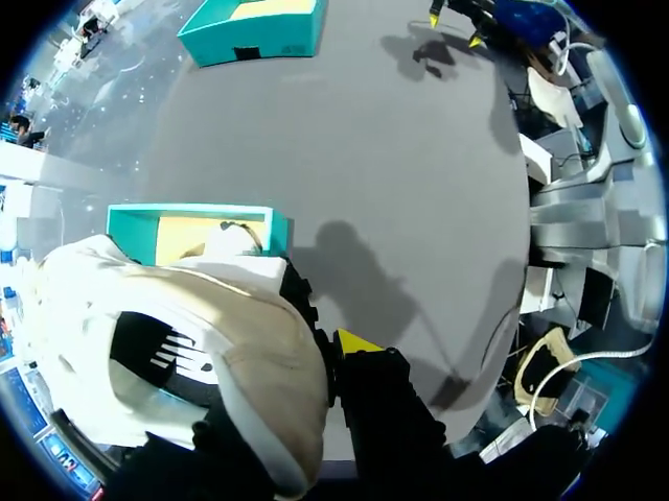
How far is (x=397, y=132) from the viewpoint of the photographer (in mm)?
383

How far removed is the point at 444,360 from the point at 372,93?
61.2cm

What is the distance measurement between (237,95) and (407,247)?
1.550ft

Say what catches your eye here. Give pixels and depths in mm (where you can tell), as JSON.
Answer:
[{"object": "teal box", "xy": [187, 211], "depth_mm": 246}, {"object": "shoe", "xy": [179, 346]}]

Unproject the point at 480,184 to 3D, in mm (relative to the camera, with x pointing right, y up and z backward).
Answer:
(346, 148, -397)

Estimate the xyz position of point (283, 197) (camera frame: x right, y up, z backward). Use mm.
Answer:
(-76, 92, -377)

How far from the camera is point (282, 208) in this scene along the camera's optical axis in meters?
0.378

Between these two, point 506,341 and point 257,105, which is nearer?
point 257,105

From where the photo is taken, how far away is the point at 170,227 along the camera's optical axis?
363 mm

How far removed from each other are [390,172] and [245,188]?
270mm

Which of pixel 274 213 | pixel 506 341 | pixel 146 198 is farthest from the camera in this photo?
pixel 506 341

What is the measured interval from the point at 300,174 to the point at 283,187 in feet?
0.122

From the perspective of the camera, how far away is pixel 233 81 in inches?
14.07

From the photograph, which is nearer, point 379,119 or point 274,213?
point 274,213

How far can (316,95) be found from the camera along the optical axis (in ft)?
1.217

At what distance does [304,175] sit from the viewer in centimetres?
37.8

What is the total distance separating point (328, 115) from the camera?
375mm

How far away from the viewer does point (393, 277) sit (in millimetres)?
394
